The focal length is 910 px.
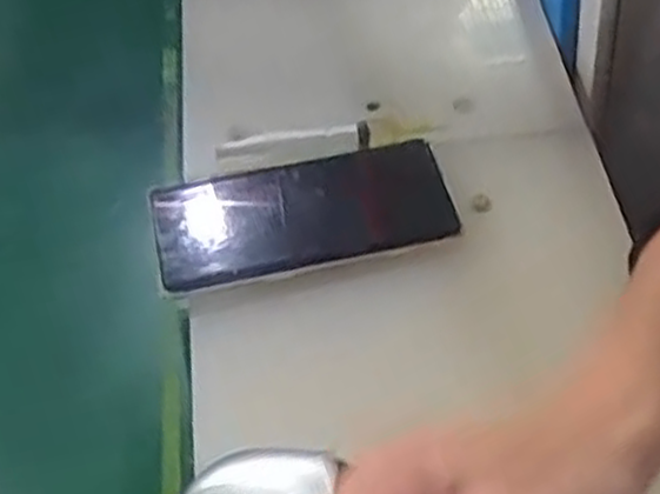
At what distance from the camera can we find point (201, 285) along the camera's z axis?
18.59 inches

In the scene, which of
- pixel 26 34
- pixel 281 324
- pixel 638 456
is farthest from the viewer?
pixel 26 34

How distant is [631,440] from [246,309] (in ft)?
0.783

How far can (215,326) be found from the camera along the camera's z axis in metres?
0.455

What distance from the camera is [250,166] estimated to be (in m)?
0.520

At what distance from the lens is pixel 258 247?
1.576ft

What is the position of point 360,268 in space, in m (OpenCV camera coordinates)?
(0.016, 0.012, 0.473)

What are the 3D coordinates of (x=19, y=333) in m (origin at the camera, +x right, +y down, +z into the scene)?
(-0.186, 0.052, 0.540)

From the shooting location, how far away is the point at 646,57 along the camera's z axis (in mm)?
555

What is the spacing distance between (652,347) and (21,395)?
36.3 cm

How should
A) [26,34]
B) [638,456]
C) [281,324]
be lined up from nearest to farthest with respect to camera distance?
[638,456] < [281,324] < [26,34]

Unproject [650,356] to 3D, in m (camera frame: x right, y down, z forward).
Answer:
(0.103, 0.036, 0.290)

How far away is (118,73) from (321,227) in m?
0.632

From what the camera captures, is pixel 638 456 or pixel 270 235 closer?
pixel 638 456

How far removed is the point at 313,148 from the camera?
1.721 ft

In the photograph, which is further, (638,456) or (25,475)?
(25,475)

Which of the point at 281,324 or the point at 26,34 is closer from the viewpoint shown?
the point at 281,324

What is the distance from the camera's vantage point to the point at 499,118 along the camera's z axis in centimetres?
54.7

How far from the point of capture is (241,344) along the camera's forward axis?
0.441 metres

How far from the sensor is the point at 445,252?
471 millimetres

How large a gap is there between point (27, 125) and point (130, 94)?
442mm

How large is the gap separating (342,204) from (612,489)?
265 mm

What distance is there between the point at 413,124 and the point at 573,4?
138mm
